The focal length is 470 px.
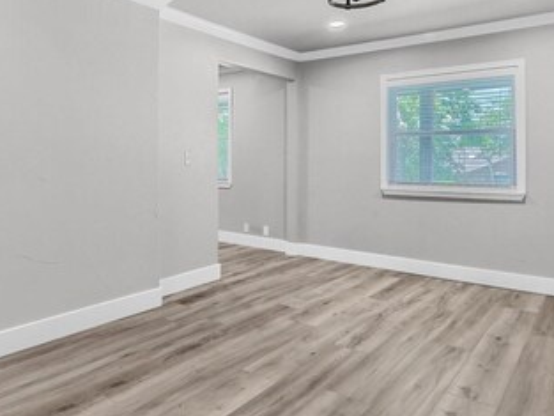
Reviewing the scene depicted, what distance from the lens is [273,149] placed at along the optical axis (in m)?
6.34

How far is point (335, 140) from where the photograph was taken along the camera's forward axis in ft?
19.0

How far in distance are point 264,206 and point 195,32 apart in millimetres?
2763

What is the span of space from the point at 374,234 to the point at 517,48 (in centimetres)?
234

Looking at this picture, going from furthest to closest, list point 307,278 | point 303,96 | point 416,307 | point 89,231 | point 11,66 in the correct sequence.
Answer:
point 303,96
point 307,278
point 416,307
point 89,231
point 11,66

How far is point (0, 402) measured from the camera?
229cm

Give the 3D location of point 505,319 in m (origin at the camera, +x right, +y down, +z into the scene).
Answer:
(1.70, 0.82, 4.06)

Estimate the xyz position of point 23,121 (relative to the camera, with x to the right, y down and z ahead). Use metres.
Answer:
(-1.62, -0.55, 2.78)

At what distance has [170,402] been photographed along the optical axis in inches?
95.9

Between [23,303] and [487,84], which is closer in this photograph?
[23,303]

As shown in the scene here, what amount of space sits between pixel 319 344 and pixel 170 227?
1.71 metres

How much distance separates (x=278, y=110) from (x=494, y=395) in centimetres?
423

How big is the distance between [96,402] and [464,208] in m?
4.02

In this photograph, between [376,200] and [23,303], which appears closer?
[23,303]

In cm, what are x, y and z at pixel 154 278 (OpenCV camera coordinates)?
(-103, 57, 387)

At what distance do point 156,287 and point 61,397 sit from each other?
5.06 feet

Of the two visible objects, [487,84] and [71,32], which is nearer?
[71,32]

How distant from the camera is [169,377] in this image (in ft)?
8.85

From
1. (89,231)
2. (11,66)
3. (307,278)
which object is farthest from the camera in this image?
(307,278)

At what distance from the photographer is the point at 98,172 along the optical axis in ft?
10.9

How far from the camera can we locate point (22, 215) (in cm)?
282

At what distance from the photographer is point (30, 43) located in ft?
9.08

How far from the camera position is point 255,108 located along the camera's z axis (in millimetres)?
6438
